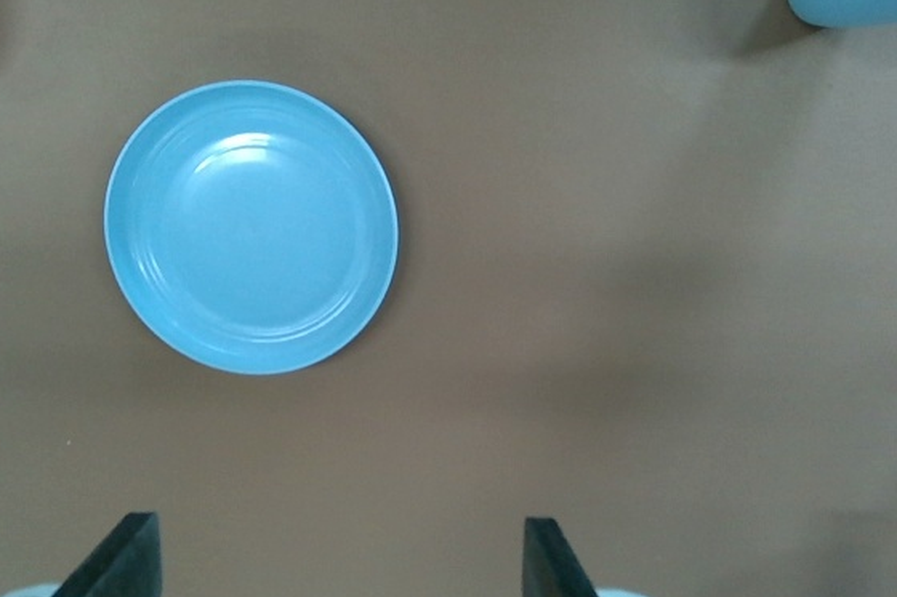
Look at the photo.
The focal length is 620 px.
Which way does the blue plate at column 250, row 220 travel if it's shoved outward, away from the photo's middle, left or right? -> left
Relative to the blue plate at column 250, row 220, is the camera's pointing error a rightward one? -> yes
